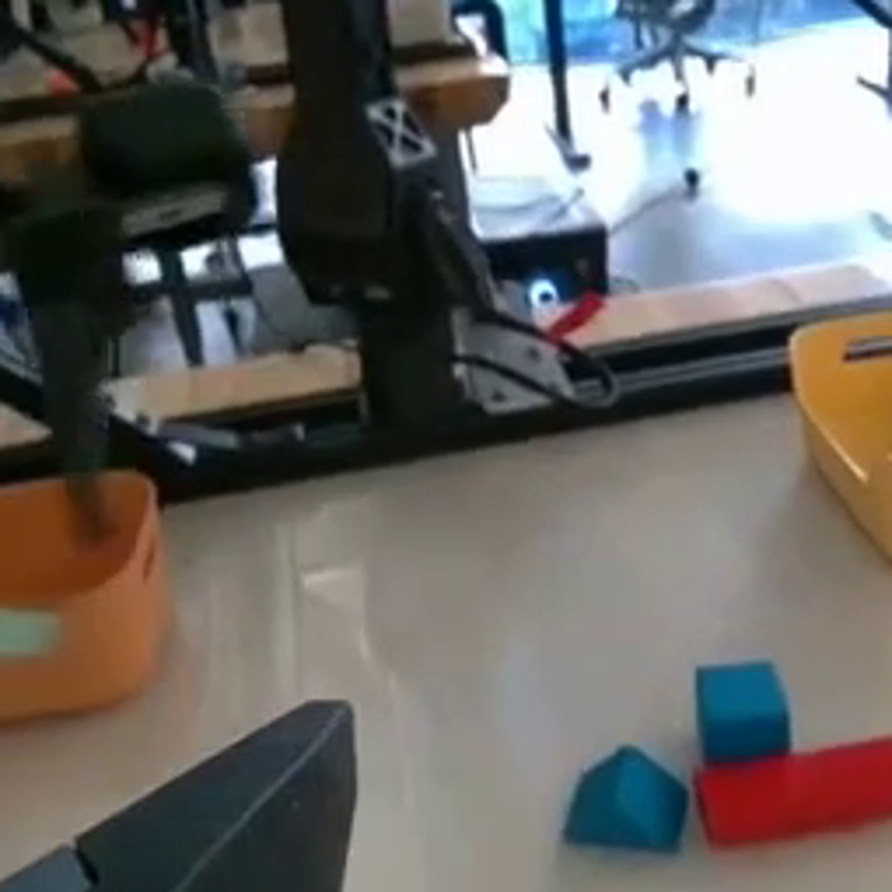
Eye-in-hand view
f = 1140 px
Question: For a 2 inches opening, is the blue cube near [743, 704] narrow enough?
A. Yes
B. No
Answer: A

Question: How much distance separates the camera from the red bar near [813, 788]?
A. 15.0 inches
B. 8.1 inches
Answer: A

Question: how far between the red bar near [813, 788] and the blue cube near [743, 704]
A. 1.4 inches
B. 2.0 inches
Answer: A

